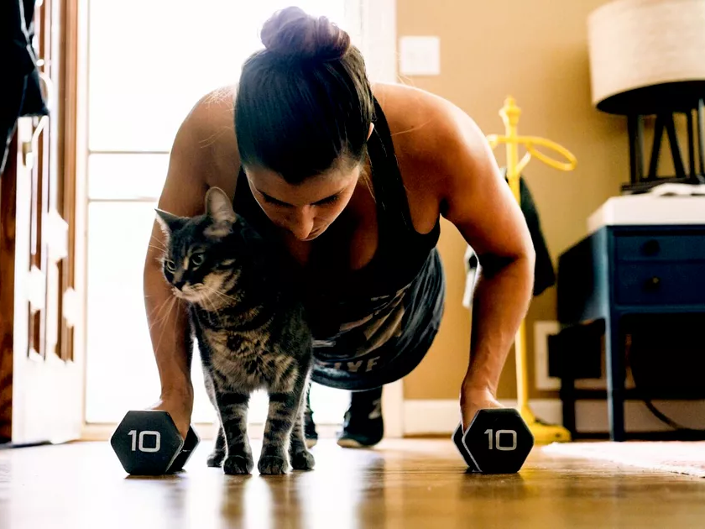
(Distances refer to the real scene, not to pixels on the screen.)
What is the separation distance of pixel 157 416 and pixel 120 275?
2219mm

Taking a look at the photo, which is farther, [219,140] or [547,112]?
[547,112]

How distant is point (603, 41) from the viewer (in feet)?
8.78

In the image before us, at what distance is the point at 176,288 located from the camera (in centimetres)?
119

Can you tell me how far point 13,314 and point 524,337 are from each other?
1.49 meters

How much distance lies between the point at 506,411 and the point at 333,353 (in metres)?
0.54

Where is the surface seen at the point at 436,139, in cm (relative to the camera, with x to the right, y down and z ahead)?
(12, -18, 120)

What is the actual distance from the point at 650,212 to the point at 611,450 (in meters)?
0.92

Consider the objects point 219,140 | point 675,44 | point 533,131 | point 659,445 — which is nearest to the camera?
point 219,140

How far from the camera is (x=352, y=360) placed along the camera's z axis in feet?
5.35

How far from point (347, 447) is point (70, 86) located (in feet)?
5.72

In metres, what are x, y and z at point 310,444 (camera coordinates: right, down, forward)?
(-0.10, 0.42, 1.98)

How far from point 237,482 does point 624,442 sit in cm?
152

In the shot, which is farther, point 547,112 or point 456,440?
point 547,112

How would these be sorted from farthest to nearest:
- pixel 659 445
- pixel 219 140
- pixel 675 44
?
1. pixel 675 44
2. pixel 659 445
3. pixel 219 140

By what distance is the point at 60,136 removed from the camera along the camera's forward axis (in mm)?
2913

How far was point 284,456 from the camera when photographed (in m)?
1.16

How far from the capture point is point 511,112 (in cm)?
264

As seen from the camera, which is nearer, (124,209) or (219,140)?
(219,140)

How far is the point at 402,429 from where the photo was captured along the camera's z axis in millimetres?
2911

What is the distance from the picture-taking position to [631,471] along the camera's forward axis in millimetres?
1234

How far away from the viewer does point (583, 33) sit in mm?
3085

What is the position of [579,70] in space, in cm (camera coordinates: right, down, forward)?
(82, -70, 306)
